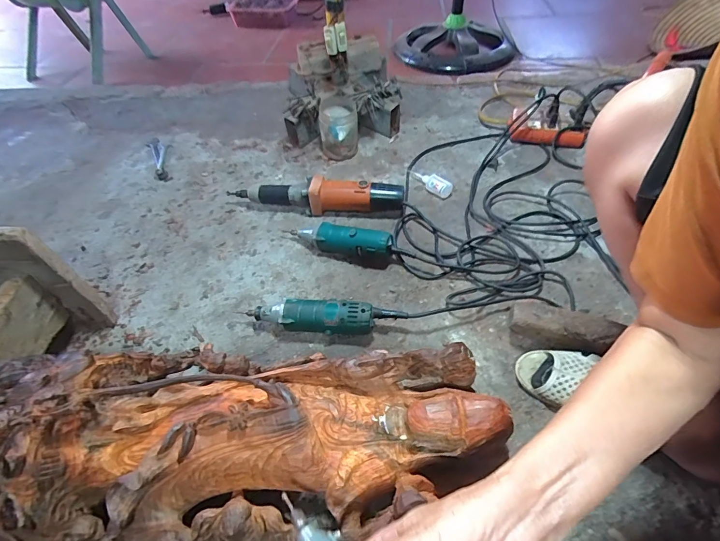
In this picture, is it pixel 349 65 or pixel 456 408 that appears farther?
pixel 349 65

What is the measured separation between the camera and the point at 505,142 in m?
0.915

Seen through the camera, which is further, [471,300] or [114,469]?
[471,300]

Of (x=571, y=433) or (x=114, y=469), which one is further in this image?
(x=114, y=469)

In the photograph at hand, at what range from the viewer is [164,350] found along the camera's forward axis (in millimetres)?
625

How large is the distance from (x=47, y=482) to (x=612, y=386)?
51.5 centimetres

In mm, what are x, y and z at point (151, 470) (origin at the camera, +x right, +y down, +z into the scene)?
(-192, 183, 343)

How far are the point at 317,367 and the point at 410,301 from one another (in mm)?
285

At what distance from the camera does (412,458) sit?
1.215ft

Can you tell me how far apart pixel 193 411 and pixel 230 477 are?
0.260ft

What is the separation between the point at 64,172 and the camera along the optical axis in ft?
3.322

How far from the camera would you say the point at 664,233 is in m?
0.276

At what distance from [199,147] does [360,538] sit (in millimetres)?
1009

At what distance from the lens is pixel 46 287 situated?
1.852 ft

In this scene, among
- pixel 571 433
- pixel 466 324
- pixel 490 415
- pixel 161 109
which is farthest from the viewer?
pixel 161 109

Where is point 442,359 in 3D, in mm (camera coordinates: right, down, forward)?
(96, 103, 435)

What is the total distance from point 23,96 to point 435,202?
1385mm

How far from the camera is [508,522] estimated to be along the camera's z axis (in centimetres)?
23.5

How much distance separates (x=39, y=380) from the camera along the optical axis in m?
0.400

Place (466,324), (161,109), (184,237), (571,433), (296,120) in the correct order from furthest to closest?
(161,109)
(296,120)
(184,237)
(466,324)
(571,433)

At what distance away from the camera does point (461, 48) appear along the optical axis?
138.3 cm

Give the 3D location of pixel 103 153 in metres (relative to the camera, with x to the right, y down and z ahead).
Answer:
(-0.742, -0.339, 1.080)

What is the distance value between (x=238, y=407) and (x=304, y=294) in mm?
329
